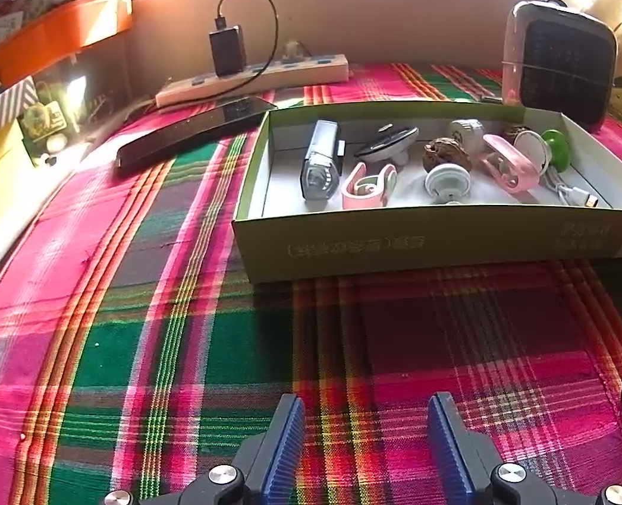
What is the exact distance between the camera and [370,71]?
18.67 inches

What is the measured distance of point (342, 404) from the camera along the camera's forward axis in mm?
123

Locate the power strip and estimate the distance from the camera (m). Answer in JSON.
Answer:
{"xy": [294, 73], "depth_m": 0.426}

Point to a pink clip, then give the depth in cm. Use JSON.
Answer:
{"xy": [368, 187], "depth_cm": 19.2}

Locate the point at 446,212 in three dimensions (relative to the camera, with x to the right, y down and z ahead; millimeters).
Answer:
(55, -17, 143)

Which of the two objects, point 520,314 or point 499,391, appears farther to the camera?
point 520,314

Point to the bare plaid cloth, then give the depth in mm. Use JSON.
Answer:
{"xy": [365, 335], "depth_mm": 144}

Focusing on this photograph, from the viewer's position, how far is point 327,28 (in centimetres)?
51.8

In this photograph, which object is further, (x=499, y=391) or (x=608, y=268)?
(x=608, y=268)

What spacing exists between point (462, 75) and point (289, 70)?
0.809ft

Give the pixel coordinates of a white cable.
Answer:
(573, 193)

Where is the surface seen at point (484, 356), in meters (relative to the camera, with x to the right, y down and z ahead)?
(0.068, 0.040, 0.129)

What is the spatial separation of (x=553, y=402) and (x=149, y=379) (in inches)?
6.54

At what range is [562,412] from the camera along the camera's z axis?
10.4 cm

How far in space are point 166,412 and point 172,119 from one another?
379 mm

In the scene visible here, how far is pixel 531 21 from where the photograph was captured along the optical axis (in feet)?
0.80

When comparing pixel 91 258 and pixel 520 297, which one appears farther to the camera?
pixel 91 258

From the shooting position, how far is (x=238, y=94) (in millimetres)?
439

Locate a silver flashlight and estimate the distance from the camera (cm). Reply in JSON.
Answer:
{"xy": [319, 160], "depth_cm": 20.1}

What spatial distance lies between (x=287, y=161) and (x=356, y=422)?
0.637ft

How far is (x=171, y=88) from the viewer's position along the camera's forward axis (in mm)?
450

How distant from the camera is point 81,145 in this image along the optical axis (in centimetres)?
43.5
